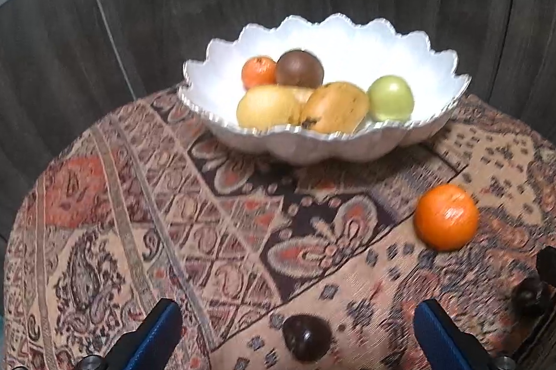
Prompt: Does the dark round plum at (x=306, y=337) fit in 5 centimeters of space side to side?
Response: yes

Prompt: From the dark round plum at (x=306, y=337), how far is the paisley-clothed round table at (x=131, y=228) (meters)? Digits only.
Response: 0.174

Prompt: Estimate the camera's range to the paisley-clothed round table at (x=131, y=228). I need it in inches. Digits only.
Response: 9.0

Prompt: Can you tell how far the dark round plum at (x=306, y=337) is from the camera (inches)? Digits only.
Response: 5.9

